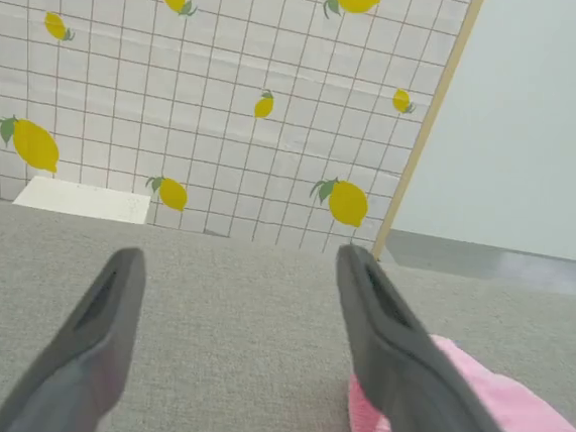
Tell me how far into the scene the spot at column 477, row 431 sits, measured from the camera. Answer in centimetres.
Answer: 6.9 centimetres
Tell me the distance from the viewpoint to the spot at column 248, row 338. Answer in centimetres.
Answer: 30.5 centimetres
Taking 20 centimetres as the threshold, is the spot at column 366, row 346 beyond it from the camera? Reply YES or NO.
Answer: NO
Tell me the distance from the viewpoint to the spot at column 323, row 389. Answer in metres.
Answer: 0.284 metres
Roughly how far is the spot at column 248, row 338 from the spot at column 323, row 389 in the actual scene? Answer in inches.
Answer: 2.1 inches
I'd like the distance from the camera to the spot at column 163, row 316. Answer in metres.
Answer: 0.302 metres
